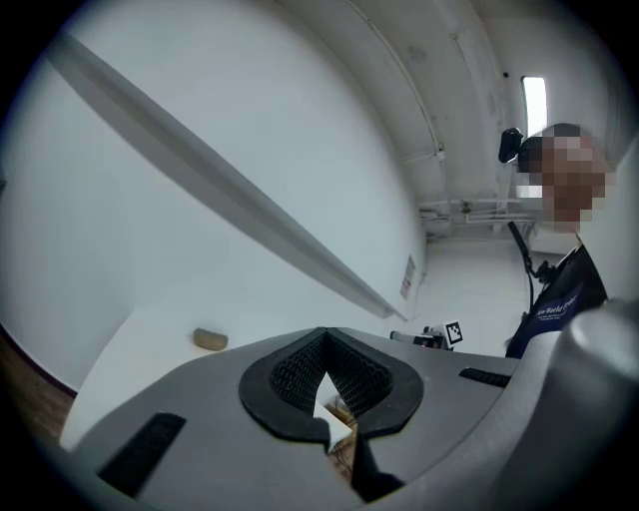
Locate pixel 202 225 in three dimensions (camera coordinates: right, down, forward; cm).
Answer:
(-58.9, -14.5, 61.5)

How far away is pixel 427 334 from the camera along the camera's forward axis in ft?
1.026

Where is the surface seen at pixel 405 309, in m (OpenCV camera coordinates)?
(1.269, 0.847, 2.070)

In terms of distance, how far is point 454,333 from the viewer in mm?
280

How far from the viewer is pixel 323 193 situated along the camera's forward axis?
875 millimetres

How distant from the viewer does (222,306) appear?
2.255 feet

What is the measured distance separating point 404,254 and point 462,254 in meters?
1.551

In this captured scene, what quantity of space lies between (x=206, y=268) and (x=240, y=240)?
0.754 feet

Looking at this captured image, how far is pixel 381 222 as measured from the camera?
4.497 feet

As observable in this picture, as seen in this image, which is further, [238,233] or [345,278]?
[345,278]

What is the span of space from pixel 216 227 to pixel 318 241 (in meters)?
0.554

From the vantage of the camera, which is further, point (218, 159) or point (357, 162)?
point (357, 162)

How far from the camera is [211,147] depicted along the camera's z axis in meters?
0.454

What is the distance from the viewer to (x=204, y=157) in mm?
542

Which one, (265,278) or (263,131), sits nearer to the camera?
(263,131)

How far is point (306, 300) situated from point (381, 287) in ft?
2.661

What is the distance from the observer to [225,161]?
51.0 centimetres

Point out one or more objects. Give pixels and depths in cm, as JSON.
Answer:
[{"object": "case", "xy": [209, 339], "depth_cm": 55.4}]
